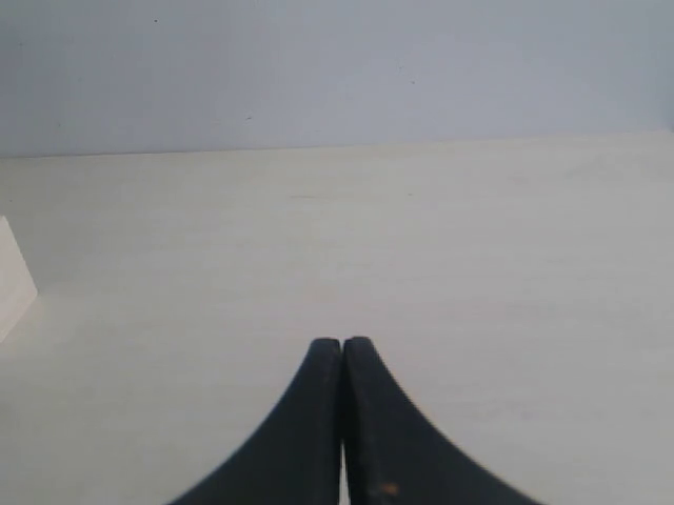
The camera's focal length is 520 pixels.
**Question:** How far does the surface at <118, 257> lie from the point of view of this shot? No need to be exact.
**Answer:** approximately 49 centimeters

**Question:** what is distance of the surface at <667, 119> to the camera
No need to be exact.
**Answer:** approximately 68 centimeters

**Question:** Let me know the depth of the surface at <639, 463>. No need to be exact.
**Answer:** approximately 29 centimeters

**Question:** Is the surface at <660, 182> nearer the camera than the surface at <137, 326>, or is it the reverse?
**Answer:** the surface at <137, 326>

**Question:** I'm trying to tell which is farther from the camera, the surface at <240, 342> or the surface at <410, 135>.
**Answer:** the surface at <410, 135>

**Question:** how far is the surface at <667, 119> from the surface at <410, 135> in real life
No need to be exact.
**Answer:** approximately 33 centimeters

